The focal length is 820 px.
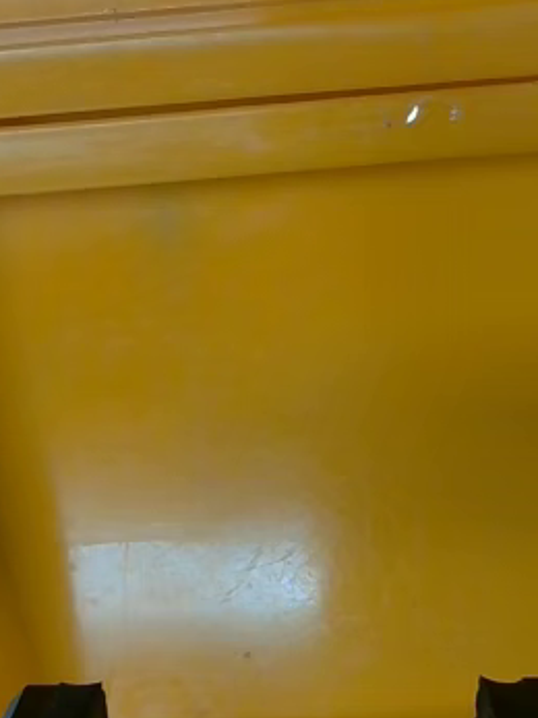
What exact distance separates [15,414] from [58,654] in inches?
4.07

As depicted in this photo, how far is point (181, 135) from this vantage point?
17.8 centimetres

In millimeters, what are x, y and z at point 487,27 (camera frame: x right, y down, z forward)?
(46, -70, 167)

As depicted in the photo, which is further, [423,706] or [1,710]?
[423,706]

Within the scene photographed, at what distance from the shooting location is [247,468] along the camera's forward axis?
0.929 feet

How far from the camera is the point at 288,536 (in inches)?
11.57

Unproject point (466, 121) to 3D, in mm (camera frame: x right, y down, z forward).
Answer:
(43, -52, 174)

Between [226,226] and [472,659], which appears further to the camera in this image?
[472,659]

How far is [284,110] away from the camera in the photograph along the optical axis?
0.175 metres

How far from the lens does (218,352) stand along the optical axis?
266 mm

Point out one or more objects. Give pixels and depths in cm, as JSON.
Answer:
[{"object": "yellow bin", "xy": [338, 365], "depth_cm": 26.7}]

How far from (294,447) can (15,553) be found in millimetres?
110

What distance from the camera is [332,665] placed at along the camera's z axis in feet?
1.039

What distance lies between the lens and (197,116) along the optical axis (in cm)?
17.6

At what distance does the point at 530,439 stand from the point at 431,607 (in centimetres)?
7.7

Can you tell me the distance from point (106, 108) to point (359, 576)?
194mm

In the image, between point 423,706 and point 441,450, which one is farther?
point 423,706

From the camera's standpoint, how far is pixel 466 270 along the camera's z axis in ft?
0.831
